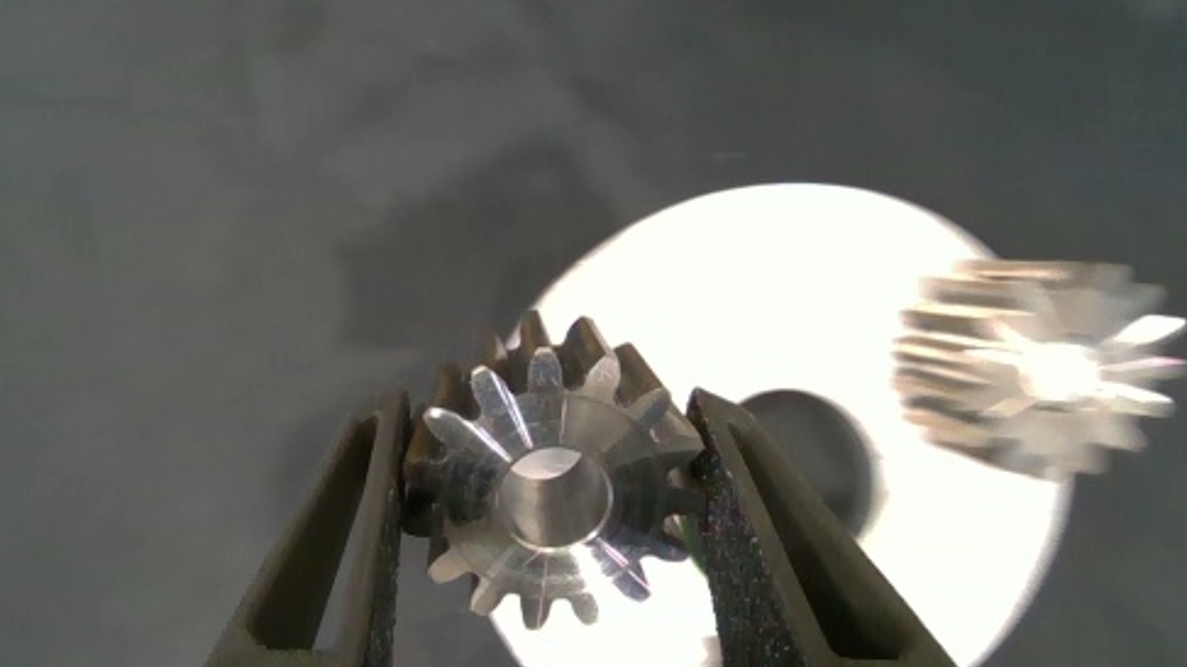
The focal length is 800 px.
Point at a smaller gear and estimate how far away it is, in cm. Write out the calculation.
Position in the image: (1029, 350)
Edge pixels: (1041, 262), (1041, 475)
Apparent span = 475 - 262 = 213 px
Physical span ~ 4.2 cm
Distance = focal length * physical span / apparent span = 800 * 4.2 / 213 = 15.8 cm
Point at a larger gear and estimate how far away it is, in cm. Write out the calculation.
Position in the image: (558, 492)
Edge pixels: (560, 364), (568, 601)
Apparent span = sqrt((568 - 560)**2 + (601 - 364)**2) = 237 px
Physical span ~ 3.4 cm
Distance = focal length * physical span / apparent span = 800 * 3.4 / 237 = 11.5 cm
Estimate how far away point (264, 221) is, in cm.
17.4
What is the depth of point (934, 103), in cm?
17.5
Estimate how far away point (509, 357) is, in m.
0.117
